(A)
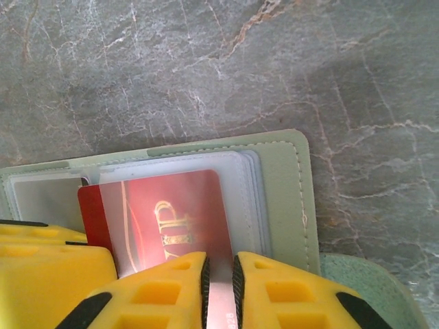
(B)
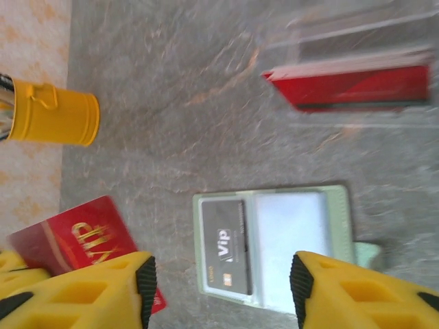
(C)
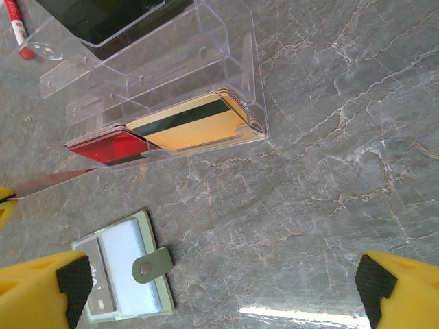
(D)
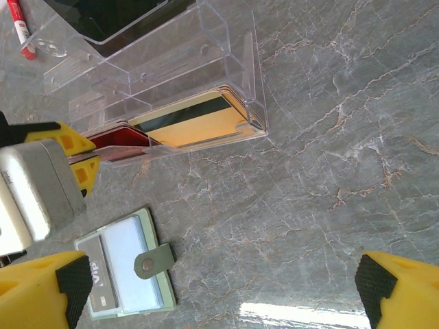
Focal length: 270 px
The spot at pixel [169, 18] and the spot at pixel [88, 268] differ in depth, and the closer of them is the spot at pixel [88, 268].
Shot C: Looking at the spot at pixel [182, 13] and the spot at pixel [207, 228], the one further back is the spot at pixel [207, 228].
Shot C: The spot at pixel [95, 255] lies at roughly thirty-two centimetres from the camera.
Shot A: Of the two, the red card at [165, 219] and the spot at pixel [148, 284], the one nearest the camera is the spot at pixel [148, 284].
